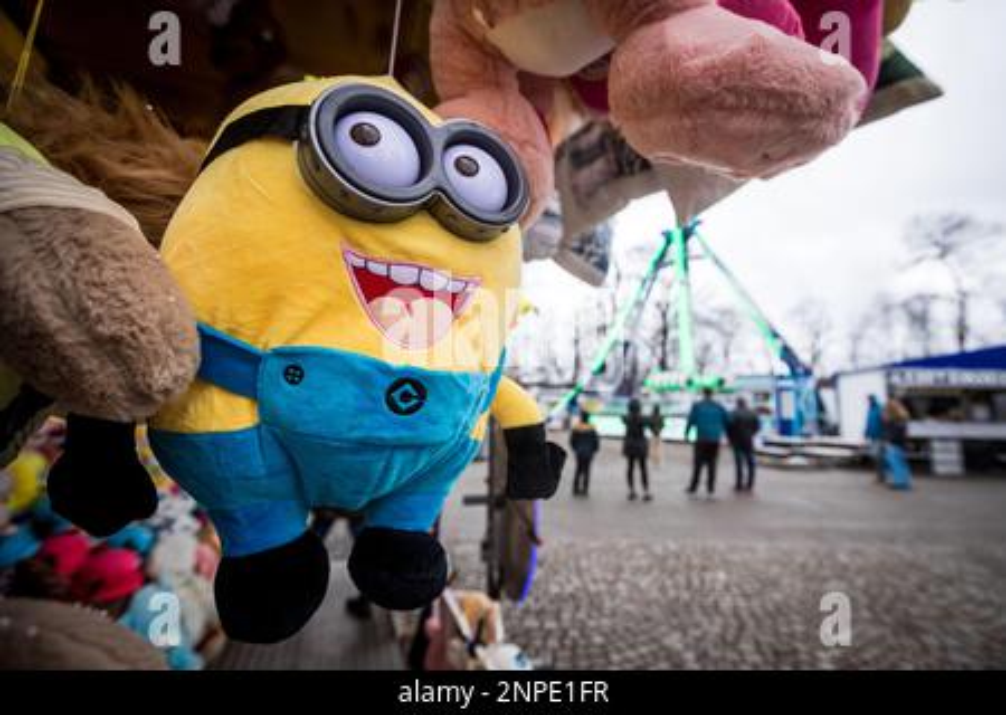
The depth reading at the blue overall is 471 mm.
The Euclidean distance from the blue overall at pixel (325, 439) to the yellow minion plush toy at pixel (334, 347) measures 64 mm.
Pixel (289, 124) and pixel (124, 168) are 171 mm apart.
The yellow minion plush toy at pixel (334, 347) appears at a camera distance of 469 mm.
